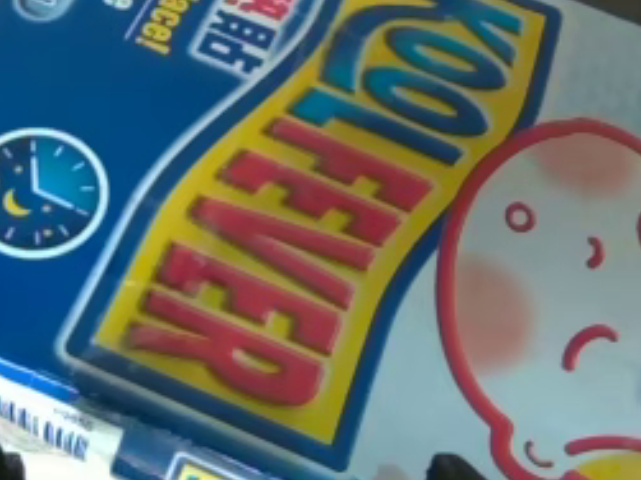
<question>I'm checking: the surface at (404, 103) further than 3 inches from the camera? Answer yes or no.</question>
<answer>Yes</answer>
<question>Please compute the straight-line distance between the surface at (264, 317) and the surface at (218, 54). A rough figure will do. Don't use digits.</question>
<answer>Two inches</answer>
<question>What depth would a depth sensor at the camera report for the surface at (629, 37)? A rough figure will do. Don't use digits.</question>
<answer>Six inches</answer>
